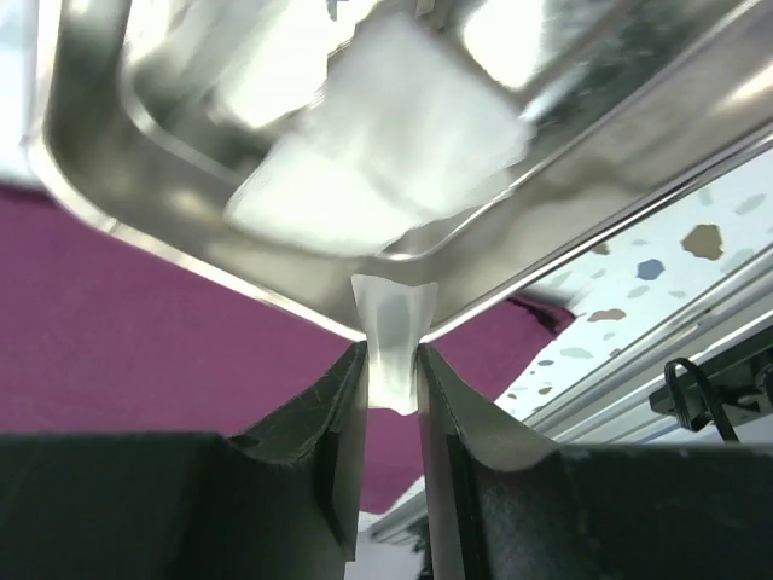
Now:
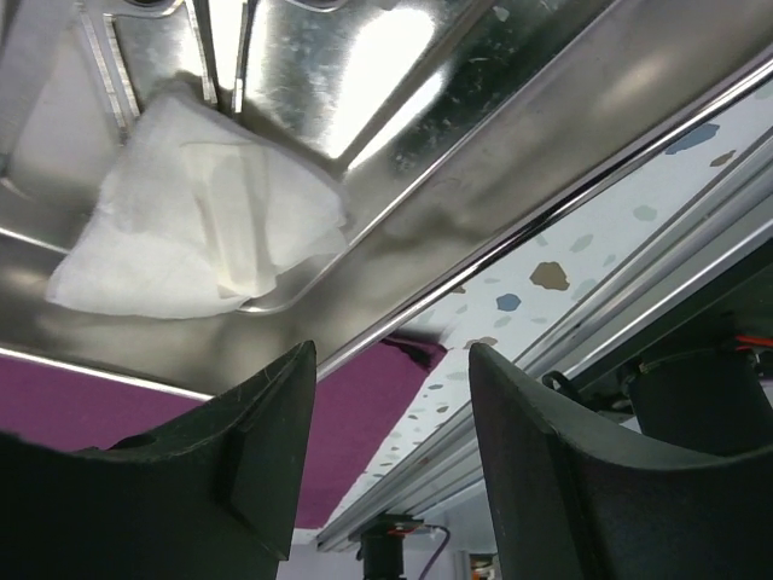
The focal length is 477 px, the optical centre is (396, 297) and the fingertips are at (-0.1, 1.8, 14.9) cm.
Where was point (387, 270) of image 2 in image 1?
[538, 219]
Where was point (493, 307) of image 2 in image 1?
[632, 274]
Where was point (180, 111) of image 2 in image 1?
[402, 26]
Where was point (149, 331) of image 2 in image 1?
[302, 263]
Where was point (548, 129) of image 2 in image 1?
[753, 67]
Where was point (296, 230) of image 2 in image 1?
[467, 165]
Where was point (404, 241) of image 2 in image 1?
[563, 189]
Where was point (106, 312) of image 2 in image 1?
[272, 237]
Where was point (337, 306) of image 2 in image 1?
[477, 256]
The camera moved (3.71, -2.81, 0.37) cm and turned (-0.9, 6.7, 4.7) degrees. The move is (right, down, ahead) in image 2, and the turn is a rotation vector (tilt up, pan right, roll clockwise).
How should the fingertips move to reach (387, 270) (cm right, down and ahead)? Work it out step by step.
In image 1: (538, 219)
Lens distortion: small
Without the rotation = (538, 219) rotated by (0.9, -6.7, -4.7) degrees = (473, 205)
Disparity in x = 473 − 387 = 86 px
Pixels from centre = 473 − 396 = 77 px
Depth = (focal length × move right − pixels from centre × move ahead) ÷ disparity = (477 × 3.71 − 77 × 0.37) ÷ 86 = (1769.67 − 28.49) ÷ 86 = 1741.18 ÷ 86 = 20.2 cm
Right of the camera = (x − centre x) × depth ÷ focal length = (387 − 396) × 20.2 ÷ 477 = -0.4 cm
Down from the camera = (y − centre y) × depth ÷ focal length = (270 − 297) × 20.2 ÷ 477 = -1.1 cm
From the fingertips = (right, down, depth) − fingertips = (-0.4, -1.1, 20.2) − (-0.1, 1.8, 14.9) = (-0.3, -2.9, 5.3) cm
Between the fingers? no
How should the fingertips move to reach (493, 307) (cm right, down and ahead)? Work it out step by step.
In image 1: (632, 274)
Lens distortion: small
Without the rotation = (632, 274) rotated by (0.9, -6.7, -4.7) degrees = (564, 252)
Disparity in x = 564 − 493 = 71 px
Pixels from centre = 564 − 396 = 168 px
Depth = (focal length × move right − pixels from centre × move ahead) ÷ disparity = (477 × 3.71 − 168 × 0.37) ÷ 71 = (1769.67 − 62.16) ÷ 71 = 1707.51 ÷ 71 = 24.0 cm
Right of the camera = (x − centre x) × depth ÷ focal length = (493 − 396) × 24.0 ÷ 477 = 4.9 cm
Down from the camera = (y − centre y) × depth ÷ focal length = (307 − 297) × 24.0 ÷ 477 = 0.5 cm
From the fingertips = (right, down, depth) − fingertips = (4.9, 0.5, 24.0) − (-0.1, 1.8, 14.9) = (5.0, -1.3, 9.1) cm
Between the fingers? no
